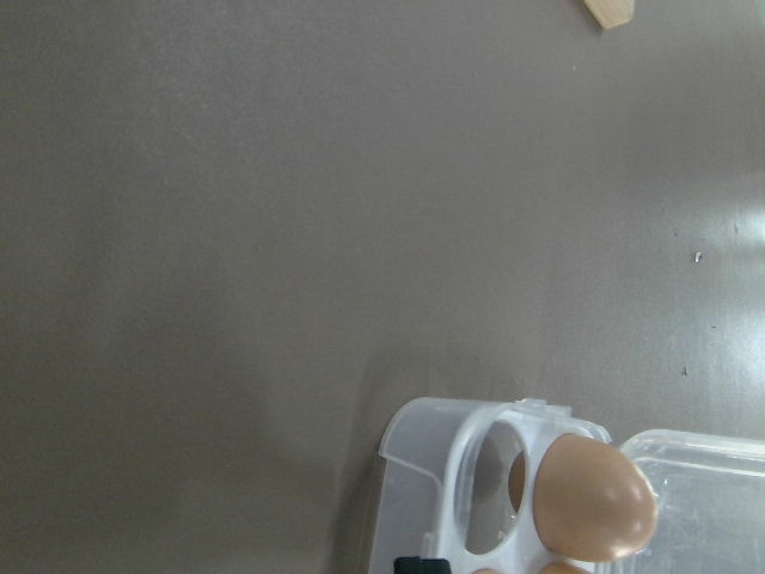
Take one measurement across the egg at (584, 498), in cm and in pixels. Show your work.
True size ~ 4.1 cm
Edges: (533, 487), (656, 515)
Size in pixels = sqrt((656 - 533)**2 + (515 - 487)**2) = 126 px
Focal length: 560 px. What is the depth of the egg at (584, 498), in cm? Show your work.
Depth = focal length * true size / size in pixels = 560 * 4.1 / 126 = 18.2 cm
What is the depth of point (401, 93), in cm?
20.0
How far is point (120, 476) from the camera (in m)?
0.129
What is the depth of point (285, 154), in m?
0.164
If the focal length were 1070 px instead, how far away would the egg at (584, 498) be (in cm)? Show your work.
Depth = focal length * true size / size in pixels = 1070 * 4.1 / 126 = 34.8 cm
